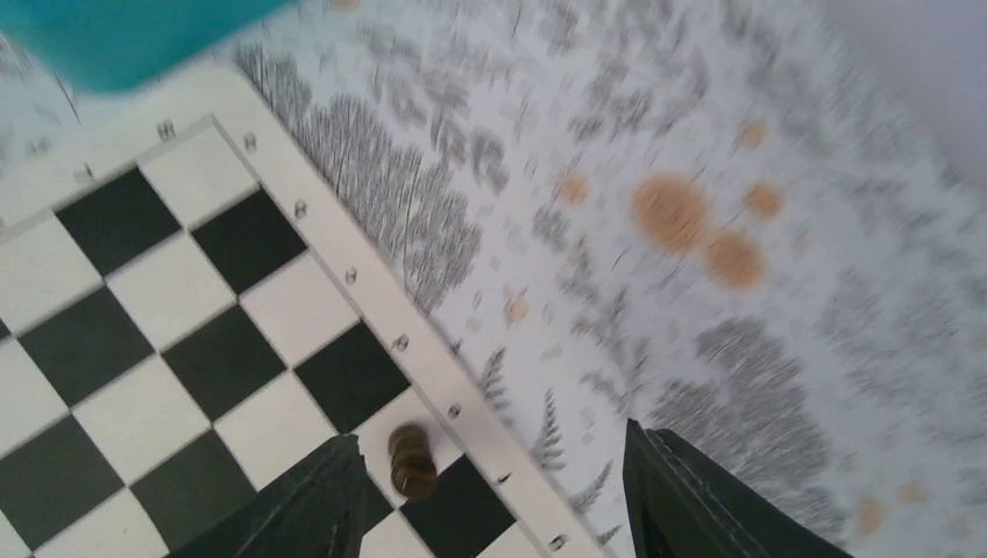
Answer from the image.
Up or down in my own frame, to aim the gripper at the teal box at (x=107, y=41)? up
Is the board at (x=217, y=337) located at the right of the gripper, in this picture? no
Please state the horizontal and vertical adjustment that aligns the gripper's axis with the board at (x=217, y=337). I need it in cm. 12.1 to the left; 3.8 down
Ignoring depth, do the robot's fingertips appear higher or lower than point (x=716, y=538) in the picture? higher
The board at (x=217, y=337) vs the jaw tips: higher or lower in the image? higher
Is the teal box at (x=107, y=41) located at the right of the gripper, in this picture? no
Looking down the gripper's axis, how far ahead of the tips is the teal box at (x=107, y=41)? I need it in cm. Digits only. 13.5
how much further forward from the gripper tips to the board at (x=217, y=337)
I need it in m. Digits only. 0.102
